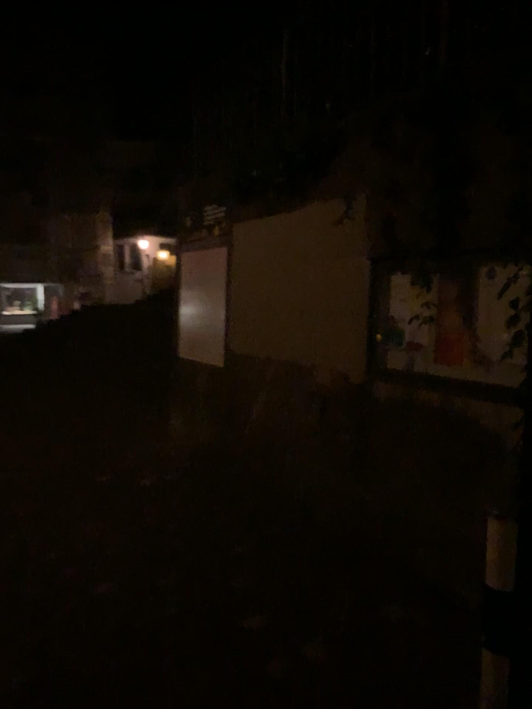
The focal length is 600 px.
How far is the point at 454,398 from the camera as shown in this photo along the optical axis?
264cm

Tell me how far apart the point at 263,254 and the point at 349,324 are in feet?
3.48

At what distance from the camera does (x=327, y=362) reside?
3.46 meters

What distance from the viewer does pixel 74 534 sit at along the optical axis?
353 centimetres

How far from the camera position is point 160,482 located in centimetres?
440

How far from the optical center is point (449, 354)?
270cm

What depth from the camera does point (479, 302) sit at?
256 centimetres

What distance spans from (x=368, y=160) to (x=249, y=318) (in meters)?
1.65

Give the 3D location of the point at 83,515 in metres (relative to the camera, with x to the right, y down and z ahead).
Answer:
(-1.16, 1.08, 3.81)

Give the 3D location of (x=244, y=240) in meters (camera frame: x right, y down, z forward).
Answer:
(-0.15, -0.77, 4.36)

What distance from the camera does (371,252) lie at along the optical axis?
10.2ft

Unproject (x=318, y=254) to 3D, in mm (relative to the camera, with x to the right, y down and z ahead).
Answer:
(317, -541, 3518)

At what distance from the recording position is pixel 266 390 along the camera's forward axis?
13.3 feet

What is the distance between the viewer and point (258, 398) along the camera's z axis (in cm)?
417
